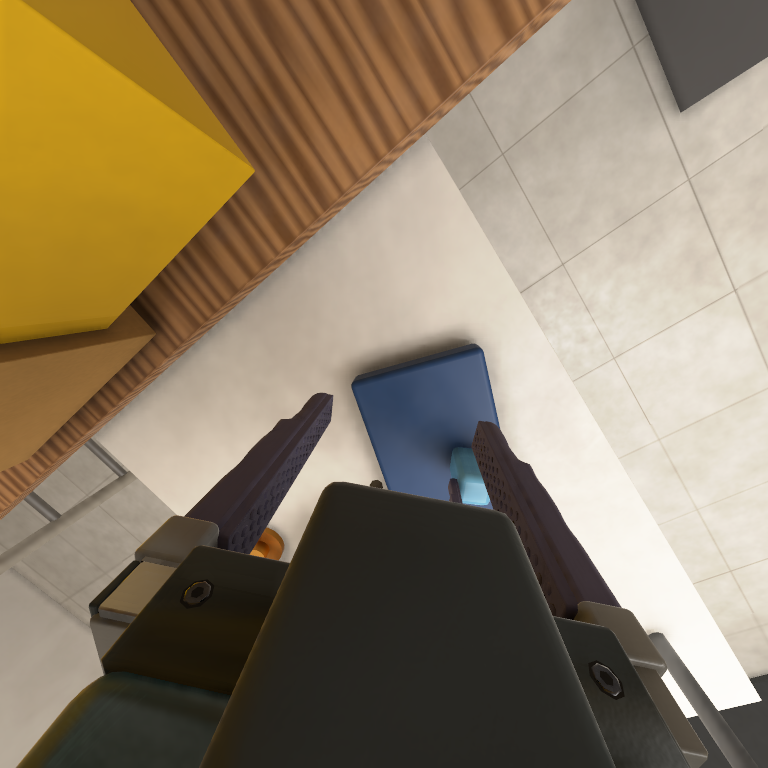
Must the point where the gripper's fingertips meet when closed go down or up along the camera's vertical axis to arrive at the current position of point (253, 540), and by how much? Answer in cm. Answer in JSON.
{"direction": "down", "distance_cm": 2.5}

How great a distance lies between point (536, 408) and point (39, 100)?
0.609 meters

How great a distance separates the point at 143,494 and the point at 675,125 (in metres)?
3.177

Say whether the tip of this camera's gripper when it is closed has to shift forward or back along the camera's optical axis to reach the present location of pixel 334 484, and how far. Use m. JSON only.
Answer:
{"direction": "back", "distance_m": 0.119}

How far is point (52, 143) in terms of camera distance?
174 mm

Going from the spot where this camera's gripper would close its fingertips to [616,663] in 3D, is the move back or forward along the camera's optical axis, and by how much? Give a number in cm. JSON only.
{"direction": "back", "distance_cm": 11.8}

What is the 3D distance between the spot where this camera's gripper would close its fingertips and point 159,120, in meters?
0.262

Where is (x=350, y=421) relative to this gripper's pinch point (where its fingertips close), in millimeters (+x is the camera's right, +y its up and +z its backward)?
(-74, -51, -394)

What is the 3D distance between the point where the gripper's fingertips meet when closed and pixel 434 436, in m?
0.348

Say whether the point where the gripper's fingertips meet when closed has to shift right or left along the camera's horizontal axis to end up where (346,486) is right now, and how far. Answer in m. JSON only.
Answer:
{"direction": "left", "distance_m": 0.017}

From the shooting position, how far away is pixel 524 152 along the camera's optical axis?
1.141 meters

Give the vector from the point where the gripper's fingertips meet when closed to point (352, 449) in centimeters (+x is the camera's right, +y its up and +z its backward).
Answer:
(-7.3, -10.8, -41.4)

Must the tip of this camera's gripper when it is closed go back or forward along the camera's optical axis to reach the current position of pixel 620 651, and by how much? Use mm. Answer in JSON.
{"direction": "back", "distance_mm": 116}

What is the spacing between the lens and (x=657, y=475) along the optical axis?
4.971 ft

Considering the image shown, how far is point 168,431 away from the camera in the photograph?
60.8cm

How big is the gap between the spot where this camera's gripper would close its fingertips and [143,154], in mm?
269

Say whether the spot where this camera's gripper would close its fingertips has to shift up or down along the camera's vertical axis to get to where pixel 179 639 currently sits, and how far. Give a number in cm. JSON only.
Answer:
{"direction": "down", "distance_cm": 1.7}

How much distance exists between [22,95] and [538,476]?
70.7 centimetres

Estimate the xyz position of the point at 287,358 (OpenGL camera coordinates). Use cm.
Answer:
(-17.4, 4.6, -53.3)

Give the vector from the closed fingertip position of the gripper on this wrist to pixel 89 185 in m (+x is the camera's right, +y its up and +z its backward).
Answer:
(-0.219, 0.161, -0.042)
